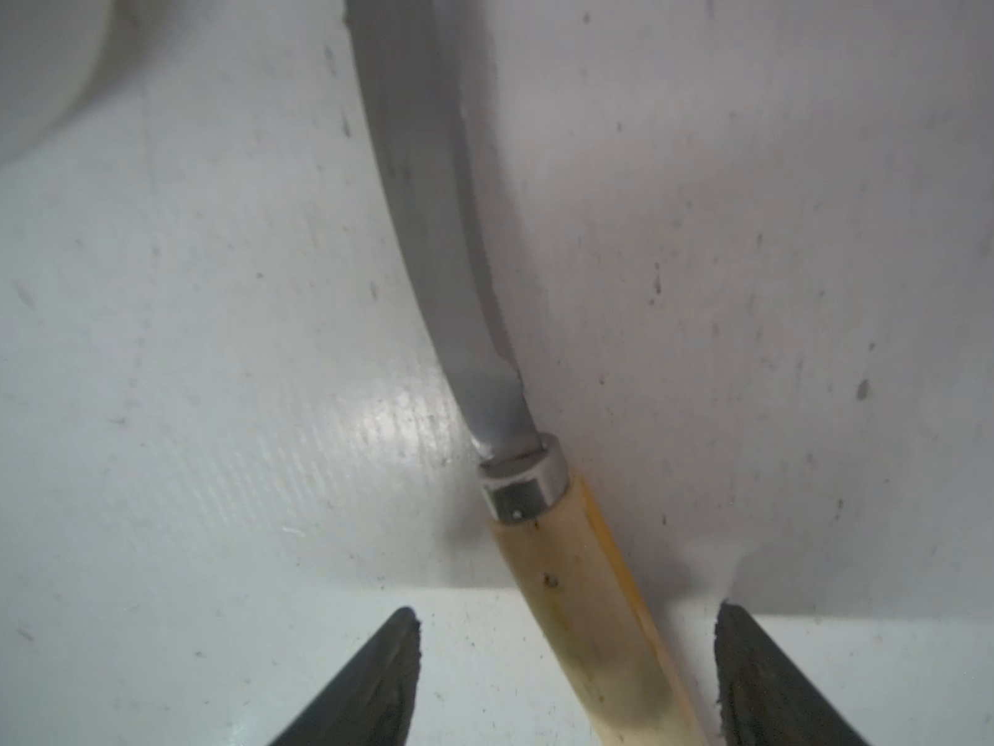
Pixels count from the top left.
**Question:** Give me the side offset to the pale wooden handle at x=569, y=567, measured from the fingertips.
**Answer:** right: 0.005 meters

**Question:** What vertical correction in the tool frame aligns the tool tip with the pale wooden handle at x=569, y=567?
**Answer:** up: 0.026 meters

